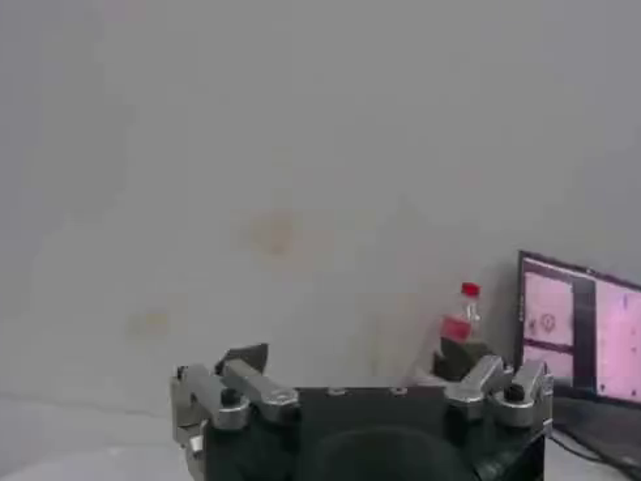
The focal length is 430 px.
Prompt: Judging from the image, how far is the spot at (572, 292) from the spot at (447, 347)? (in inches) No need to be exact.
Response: 11 inches

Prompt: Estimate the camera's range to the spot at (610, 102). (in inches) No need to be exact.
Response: 31 inches

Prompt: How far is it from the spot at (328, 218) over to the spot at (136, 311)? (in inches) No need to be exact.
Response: 13 inches

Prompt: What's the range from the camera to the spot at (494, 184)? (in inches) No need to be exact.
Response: 30 inches

